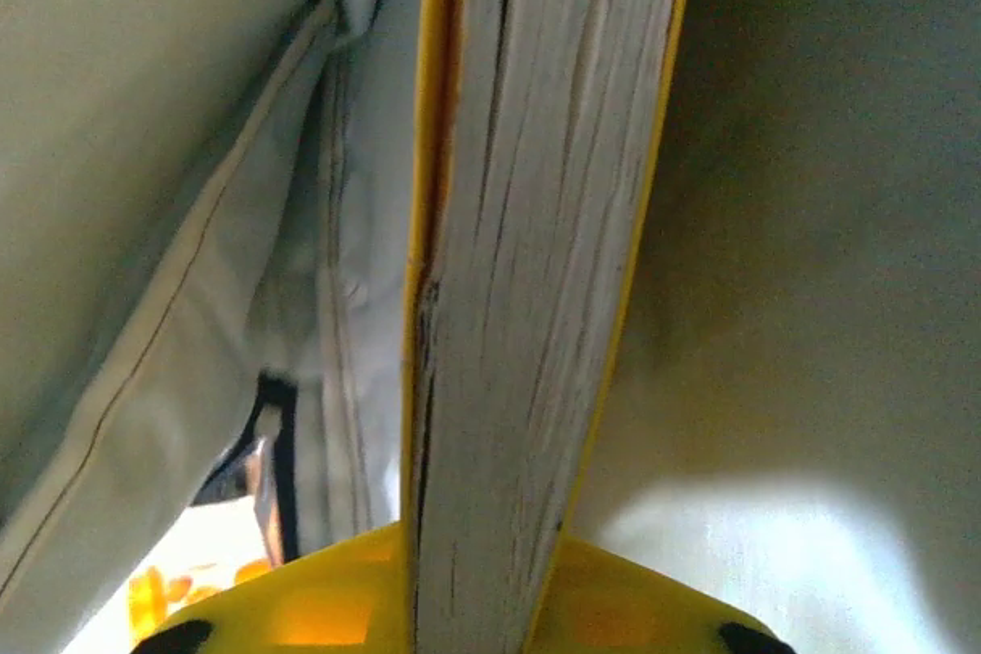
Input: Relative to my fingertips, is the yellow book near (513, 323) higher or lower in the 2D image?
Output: higher
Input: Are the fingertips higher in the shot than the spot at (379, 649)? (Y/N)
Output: Y
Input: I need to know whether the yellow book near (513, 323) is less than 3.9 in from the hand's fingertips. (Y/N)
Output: Y
